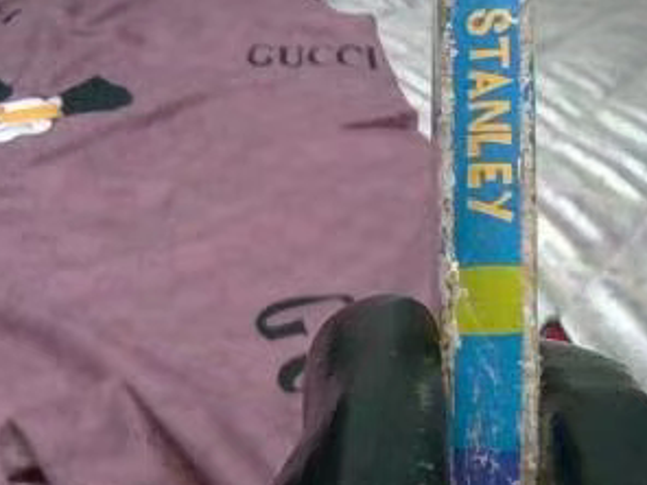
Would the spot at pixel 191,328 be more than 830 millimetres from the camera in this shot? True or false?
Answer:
False.
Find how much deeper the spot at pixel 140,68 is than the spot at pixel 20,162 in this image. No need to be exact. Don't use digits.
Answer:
One hundred forty-nine millimetres.
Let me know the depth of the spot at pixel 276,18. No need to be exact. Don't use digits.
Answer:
Seven hundred fifty-nine millimetres.
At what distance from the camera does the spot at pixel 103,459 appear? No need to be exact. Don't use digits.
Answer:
Two hundred fifty-seven millimetres.
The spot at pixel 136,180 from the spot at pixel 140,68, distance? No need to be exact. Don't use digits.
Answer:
One hundred ninety-four millimetres.
